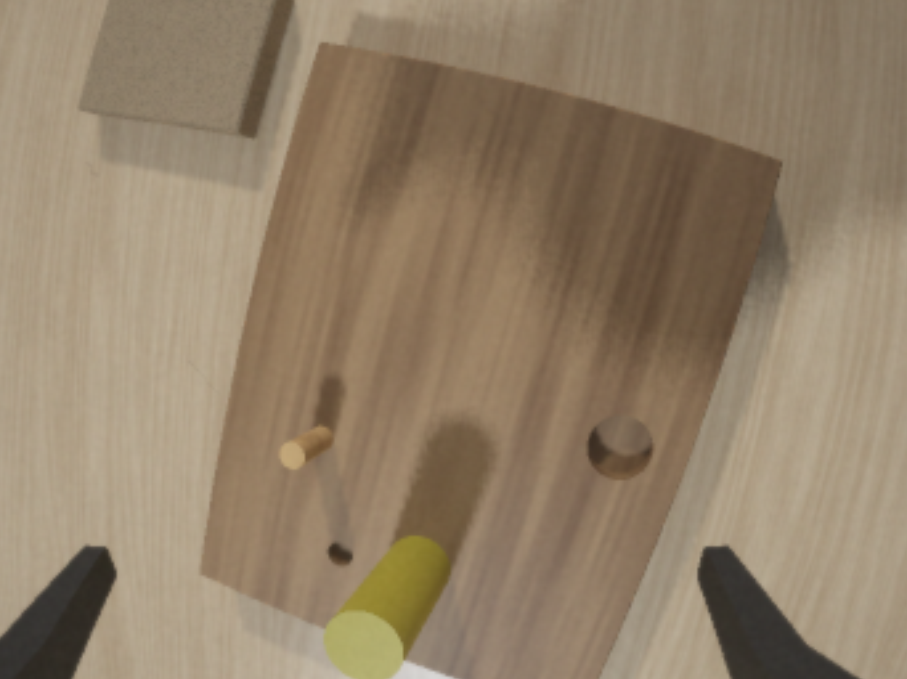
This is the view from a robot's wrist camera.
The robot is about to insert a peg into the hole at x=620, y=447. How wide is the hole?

16 mm.

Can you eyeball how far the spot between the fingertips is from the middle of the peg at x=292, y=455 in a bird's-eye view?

41 mm.

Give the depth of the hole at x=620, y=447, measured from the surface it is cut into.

6 mm.

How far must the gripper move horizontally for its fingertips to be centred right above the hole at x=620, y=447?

34 mm.

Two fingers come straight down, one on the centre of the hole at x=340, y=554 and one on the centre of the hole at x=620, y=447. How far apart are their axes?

78 mm.

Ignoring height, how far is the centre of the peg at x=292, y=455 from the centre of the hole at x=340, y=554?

31 mm.

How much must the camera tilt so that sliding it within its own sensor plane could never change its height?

14°.

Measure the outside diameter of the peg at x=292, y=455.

7 mm.

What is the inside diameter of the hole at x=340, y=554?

7 mm.

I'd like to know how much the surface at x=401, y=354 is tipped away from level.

0°.

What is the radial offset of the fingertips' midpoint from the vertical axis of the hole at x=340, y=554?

47 mm.

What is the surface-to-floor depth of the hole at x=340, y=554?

4 mm.

